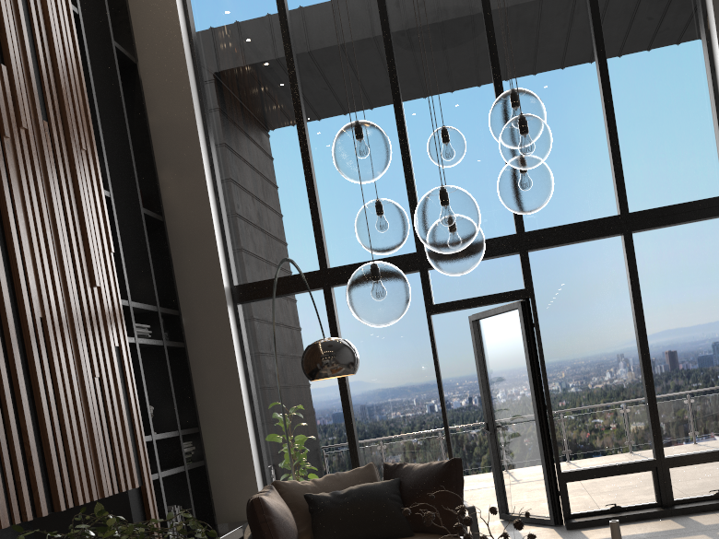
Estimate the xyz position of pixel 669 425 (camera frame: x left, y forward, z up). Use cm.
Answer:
(-261, 658, -129)

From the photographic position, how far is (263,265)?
7.37 meters

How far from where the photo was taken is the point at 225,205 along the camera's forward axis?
750 centimetres

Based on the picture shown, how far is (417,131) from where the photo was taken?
7.28 meters

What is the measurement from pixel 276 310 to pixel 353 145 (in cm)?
419

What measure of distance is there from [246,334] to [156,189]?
1.45 m

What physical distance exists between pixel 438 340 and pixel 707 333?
17.9m

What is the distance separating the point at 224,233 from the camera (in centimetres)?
736

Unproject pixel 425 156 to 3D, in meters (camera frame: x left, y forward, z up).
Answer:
(-0.57, 7.24, 0.95)

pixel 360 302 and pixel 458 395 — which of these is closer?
pixel 360 302

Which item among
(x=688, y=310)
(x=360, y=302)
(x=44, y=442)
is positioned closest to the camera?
(x=360, y=302)

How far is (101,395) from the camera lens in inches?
203

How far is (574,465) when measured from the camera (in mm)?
6668

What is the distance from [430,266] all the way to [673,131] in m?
2.28

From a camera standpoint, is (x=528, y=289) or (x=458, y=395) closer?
(x=528, y=289)

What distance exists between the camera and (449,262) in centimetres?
318

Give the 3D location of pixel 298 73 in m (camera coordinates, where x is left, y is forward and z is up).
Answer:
(0.52, 7.52, 1.67)

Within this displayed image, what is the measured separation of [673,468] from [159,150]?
5.17 meters

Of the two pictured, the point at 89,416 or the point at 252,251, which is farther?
the point at 252,251

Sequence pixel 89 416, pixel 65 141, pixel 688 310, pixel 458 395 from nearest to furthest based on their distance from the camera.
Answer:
pixel 89 416
pixel 65 141
pixel 688 310
pixel 458 395

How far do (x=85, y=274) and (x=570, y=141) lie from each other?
4072mm

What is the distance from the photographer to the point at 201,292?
23.5 ft

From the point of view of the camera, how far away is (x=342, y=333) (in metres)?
7.17
